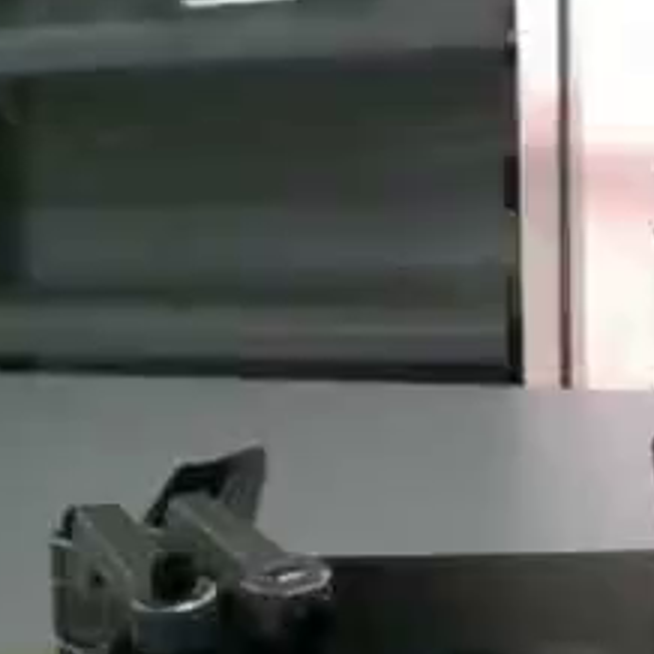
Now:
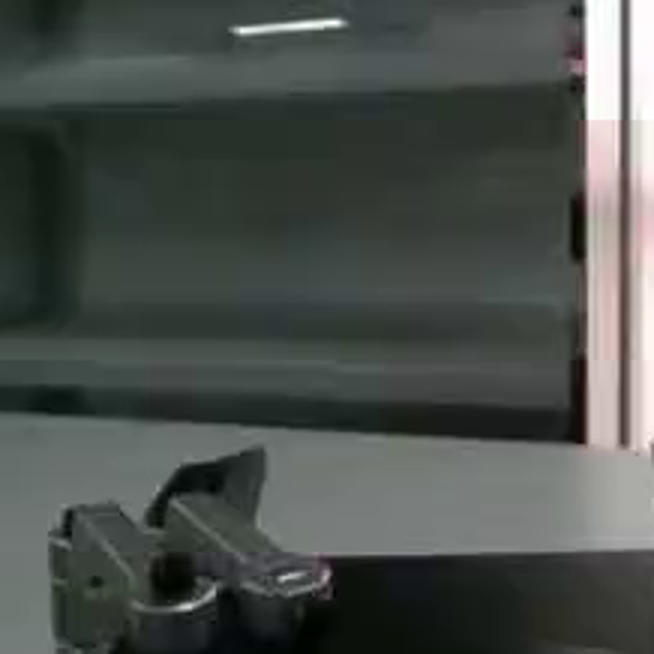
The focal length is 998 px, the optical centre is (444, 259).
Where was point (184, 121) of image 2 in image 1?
[129, 90]
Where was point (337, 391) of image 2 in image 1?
[284, 351]
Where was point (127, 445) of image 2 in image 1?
[82, 402]
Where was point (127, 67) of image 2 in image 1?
[69, 35]
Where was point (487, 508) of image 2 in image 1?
[417, 441]
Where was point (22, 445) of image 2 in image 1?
out of view
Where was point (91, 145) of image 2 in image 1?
[36, 115]
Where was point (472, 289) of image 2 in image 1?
[417, 252]
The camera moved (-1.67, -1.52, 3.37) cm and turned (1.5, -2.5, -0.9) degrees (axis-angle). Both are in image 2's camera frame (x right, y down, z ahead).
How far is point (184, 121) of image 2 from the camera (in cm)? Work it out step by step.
Match in image 1: (129, 90)
Lens distortion: small
Corrected for the turn = (129, 90) rotated by (-1.5, 2.5, 0.9) degrees = (180, 114)
Parallax in y = 114 - 121 = -7 px, too small to triangulate
Depth by eye: about 158.8 cm
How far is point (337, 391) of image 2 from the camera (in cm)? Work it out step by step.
Match in image 1: (284, 351)
Lens distortion: small
Corrected for the turn = (284, 351) rotated by (-1.5, 2.5, 0.9) degrees = (326, 375)
Parallax in y = 375 - 391 = -16 px
Pixels from centre = 375 - 259 = 116 px
Depth = (focal length * move down - pixels from centre * move ahead) / parallax = (998 * (-1.52) - 116 * 3.37) / (-16) = (-1516.96 - 390.92) / (-16) = -1907.88 / (-16) = 119.2 cm
